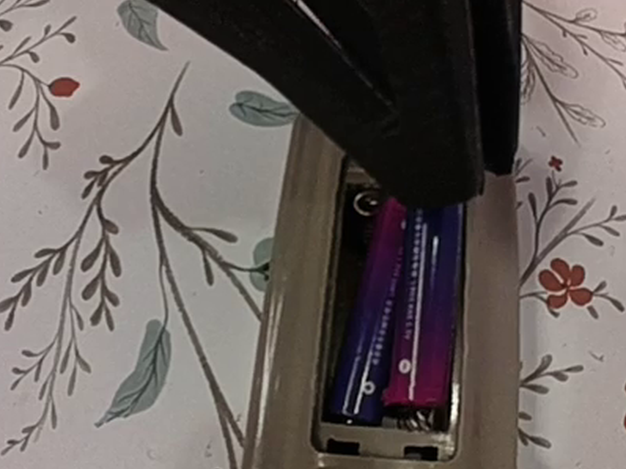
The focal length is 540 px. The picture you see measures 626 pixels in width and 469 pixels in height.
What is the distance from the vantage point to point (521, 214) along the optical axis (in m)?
0.119

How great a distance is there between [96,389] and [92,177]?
5.5 cm

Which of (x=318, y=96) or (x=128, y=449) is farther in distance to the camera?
(x=128, y=449)

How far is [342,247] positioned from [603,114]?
0.286 feet

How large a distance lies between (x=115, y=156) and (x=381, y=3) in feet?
0.314

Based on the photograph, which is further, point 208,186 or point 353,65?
point 208,186

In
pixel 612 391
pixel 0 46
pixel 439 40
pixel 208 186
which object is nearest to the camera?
pixel 439 40

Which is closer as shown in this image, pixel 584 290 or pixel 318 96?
pixel 318 96

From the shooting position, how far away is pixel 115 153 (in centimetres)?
13.6

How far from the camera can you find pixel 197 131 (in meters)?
0.136

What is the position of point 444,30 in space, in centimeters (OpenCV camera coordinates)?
(1.6, -2.5, 6.2)

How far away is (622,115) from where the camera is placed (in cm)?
12.9

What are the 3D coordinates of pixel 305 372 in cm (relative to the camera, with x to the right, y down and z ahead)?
(-0.1, 2.3, 8.8)

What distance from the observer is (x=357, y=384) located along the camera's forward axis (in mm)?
86

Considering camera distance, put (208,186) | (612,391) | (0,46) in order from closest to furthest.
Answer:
(612,391), (208,186), (0,46)

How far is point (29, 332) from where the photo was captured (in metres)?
0.117

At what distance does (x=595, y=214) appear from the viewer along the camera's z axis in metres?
0.118

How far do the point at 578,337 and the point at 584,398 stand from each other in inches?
0.54

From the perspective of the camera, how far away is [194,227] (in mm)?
125

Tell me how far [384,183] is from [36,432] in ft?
0.311

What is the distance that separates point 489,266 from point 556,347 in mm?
29

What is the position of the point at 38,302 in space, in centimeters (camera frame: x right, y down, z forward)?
(-6.8, 1.7, 12.0)

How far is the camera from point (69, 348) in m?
0.115
